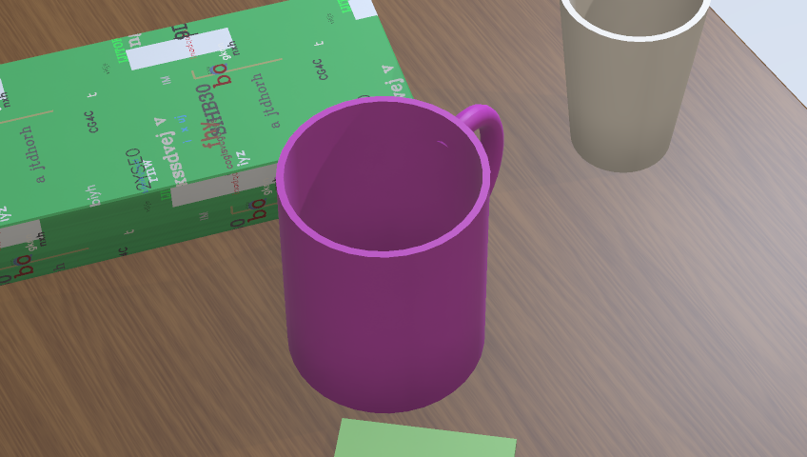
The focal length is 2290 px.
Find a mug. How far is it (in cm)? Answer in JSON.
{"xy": [387, 201], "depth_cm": 96.5}
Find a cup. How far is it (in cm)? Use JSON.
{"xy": [627, 75], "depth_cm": 96.9}
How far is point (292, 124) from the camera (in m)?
0.996
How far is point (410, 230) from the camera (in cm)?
97.7
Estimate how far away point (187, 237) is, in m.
1.001
